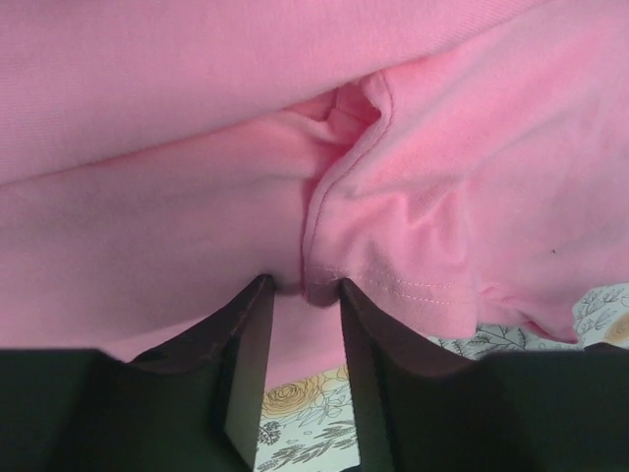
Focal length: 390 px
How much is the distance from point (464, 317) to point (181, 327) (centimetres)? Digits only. 10.9
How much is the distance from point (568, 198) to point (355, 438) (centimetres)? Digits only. 15.2
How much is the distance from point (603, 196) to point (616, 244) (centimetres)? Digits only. 3.9
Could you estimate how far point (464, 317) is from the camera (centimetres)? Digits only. 15.0
